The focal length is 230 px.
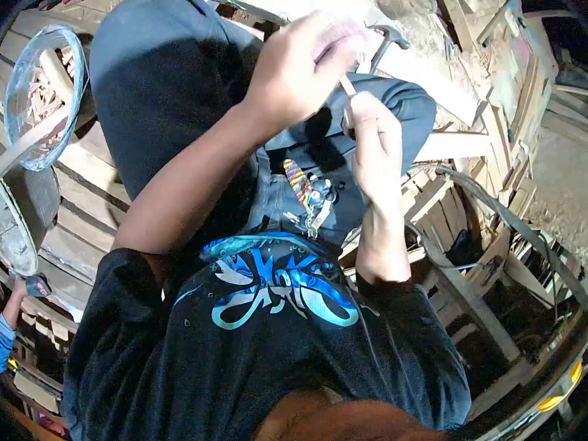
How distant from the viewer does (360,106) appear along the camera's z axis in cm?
17.7

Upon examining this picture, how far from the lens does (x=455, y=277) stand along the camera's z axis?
1.752 feet

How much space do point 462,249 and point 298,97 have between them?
128.9 centimetres

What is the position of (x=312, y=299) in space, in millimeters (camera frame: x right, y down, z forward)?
(20, 84, 229)

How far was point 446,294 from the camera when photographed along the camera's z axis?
40.74 inches

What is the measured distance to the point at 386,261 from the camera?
295 mm

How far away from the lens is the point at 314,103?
17.5 cm

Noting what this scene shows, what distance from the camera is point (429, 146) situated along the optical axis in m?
0.704

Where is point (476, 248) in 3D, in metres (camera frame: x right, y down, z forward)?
(1.100, 0.176, 1.019)

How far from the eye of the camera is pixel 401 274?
0.311 metres

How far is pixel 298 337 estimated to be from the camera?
19.8 centimetres

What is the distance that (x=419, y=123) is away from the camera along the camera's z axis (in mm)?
331

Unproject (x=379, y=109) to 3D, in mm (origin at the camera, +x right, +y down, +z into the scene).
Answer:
(80, -103, 181)
